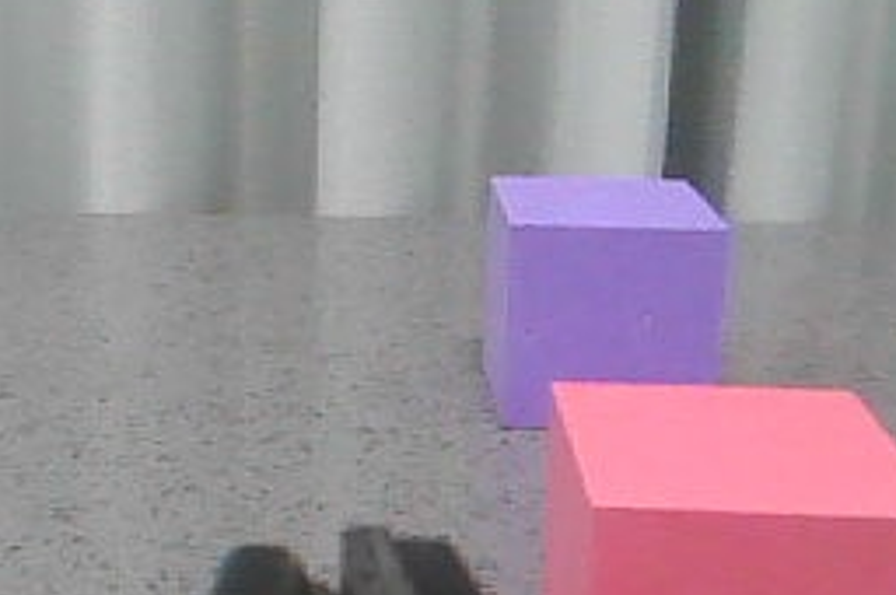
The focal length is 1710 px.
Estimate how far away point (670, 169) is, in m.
0.75
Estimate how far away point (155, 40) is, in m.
0.70
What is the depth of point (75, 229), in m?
0.69
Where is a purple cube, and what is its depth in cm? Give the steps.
Location: (603, 271)
Edges: (488, 301), (726, 301)
Apparent size = 726 - 488 = 238 px
Real size ≈ 6.6 cm
Depth = focal length × real size / apparent size = 1710 × 6.6 / 238 = 47.4 cm
